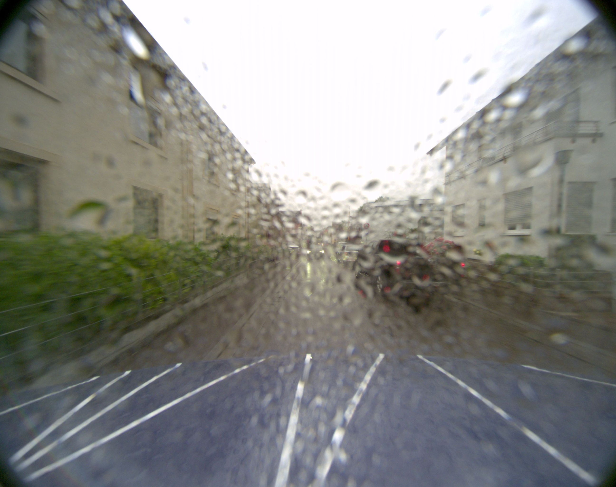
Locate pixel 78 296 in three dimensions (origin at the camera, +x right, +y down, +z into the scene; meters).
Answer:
(-2.64, 0.57, 2.48)

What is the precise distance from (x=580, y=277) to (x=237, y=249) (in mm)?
9758

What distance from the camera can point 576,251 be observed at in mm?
5221

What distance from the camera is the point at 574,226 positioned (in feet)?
20.1

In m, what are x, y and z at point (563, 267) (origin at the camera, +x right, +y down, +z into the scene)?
(6.43, 0.54, 5.47)

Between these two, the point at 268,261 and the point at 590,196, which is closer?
the point at 590,196

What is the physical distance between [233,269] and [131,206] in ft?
11.9

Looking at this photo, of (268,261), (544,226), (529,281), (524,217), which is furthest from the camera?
(268,261)

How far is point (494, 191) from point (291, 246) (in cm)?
2629

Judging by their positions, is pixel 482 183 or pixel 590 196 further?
pixel 482 183

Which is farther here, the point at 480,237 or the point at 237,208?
the point at 237,208

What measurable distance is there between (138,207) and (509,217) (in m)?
12.0

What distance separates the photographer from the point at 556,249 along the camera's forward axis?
6082mm

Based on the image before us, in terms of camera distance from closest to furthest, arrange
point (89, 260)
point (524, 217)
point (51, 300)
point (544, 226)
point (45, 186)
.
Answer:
point (51, 300)
point (89, 260)
point (45, 186)
point (544, 226)
point (524, 217)

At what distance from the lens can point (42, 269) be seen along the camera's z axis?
2316mm

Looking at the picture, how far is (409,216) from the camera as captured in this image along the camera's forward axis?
2689 cm

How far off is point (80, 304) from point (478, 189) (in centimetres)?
1196

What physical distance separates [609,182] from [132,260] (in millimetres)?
11170

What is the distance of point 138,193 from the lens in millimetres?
5671

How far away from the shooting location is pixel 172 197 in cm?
693

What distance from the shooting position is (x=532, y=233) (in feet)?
21.7

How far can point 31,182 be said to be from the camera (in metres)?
3.67

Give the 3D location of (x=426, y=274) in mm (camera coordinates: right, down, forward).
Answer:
(2843, 687, 5244)
